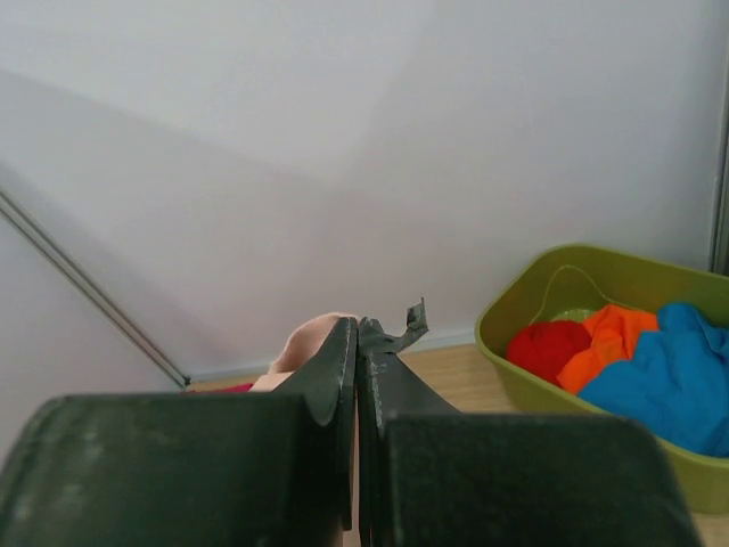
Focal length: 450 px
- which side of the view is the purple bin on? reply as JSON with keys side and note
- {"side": "right", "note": "the bin is green, not purple"}
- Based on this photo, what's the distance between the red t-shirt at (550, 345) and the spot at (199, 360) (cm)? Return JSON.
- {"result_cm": 83.1}
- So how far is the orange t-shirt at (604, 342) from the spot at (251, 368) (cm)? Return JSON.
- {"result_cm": 77.7}
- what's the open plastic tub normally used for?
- holding or storing things
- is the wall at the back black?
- no, it's white
